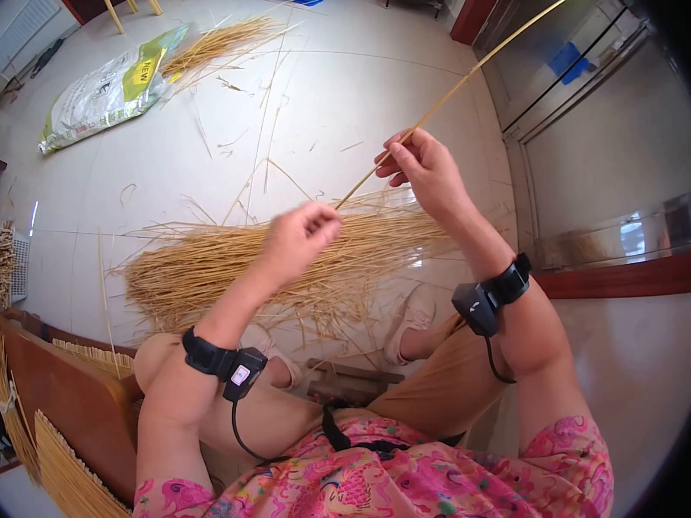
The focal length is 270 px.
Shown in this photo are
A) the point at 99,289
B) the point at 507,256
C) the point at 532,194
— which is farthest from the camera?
the point at 532,194

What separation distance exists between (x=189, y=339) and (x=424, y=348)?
478mm

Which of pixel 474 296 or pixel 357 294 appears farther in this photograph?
pixel 357 294

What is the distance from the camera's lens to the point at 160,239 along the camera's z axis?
0.669 metres

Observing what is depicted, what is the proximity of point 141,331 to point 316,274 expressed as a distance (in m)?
0.598

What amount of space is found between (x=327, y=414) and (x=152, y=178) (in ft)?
2.860

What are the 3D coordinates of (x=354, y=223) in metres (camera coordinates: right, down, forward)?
(0.025, -0.094, 0.701)

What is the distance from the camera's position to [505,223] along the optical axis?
788 mm

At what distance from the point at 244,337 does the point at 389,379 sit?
0.412 m

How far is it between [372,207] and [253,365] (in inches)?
22.64

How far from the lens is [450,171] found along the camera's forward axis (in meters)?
0.255

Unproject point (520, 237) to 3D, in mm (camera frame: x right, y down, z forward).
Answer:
(612, -69, 780)

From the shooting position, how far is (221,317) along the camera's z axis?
0.856 feet

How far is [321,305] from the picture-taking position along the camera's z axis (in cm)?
71.1

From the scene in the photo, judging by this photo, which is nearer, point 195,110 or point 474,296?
point 474,296

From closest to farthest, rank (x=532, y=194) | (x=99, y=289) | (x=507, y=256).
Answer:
(x=507, y=256), (x=99, y=289), (x=532, y=194)

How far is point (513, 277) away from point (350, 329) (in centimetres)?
52.5

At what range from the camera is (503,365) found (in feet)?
0.990

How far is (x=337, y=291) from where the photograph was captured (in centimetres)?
71.4

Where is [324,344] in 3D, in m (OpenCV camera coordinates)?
(-0.053, 0.236, 0.704)

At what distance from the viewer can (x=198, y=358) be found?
0.797 feet

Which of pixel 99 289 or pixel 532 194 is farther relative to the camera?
pixel 532 194

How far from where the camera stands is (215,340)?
25.6 centimetres
